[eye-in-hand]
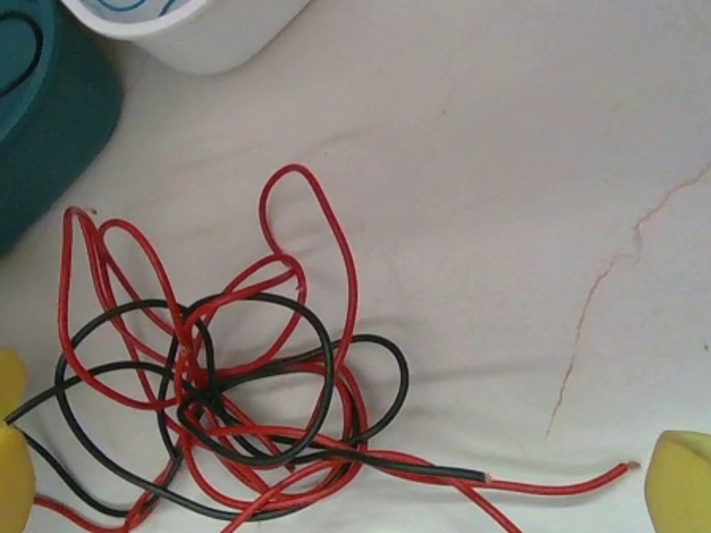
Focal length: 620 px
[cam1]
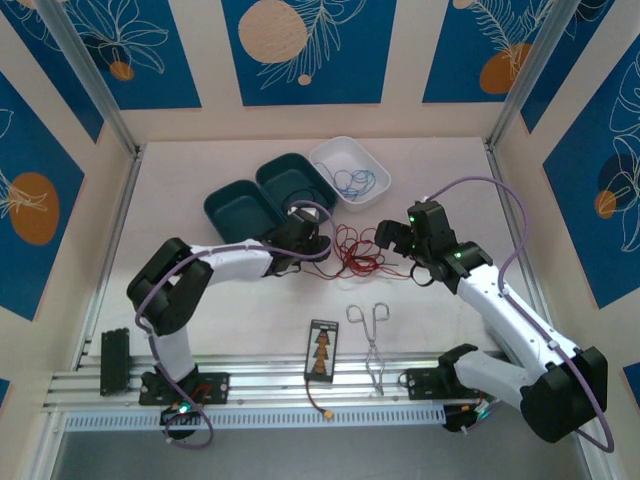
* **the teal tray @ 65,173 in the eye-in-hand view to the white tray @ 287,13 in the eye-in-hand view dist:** 137 mm
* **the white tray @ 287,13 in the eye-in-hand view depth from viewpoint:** 286 mm
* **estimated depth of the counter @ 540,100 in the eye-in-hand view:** 259 mm
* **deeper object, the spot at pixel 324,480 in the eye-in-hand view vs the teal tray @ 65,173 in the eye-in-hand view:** the teal tray @ 65,173 in the eye-in-hand view
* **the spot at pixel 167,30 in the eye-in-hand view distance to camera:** 247 mm
